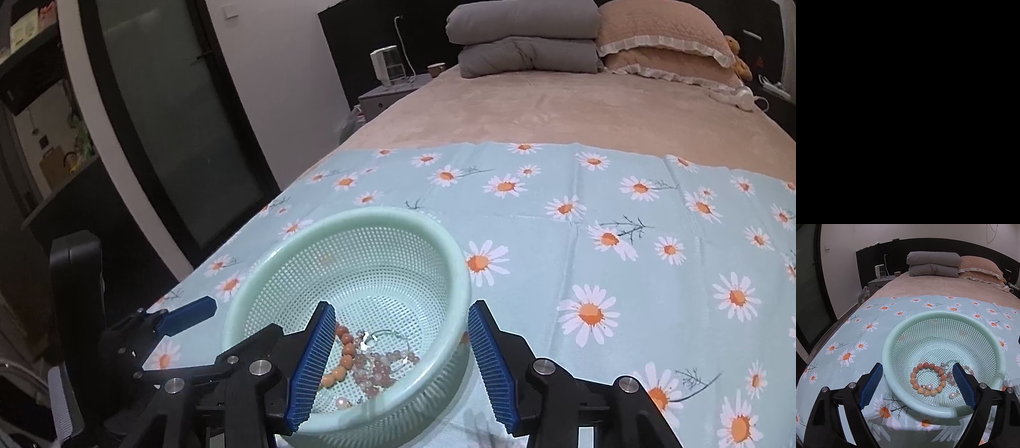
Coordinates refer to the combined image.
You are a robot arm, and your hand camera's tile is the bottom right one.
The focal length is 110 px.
Give the depth of the daisy-print cloth @ column 848, row 331 relative to the camera. Round it.
The daisy-print cloth @ column 848, row 331 lies at roughly 36 cm from the camera.
Not the pixel distance, the real one: how far is the nightstand @ column 881, row 281 from the daisy-print cloth @ column 848, row 331? Round it.
As the crow flies, the nightstand @ column 881, row 281 to the daisy-print cloth @ column 848, row 331 is 123 cm.
How much larger is the depth of the spot at column 869, row 324 than that of the spot at column 1003, row 341? Round it.
Subtracting the depth of the spot at column 1003, row 341 from that of the spot at column 869, row 324 gives 14 cm.
The nightstand @ column 881, row 281 closer than the spot at column 880, row 391? (yes/no)
No
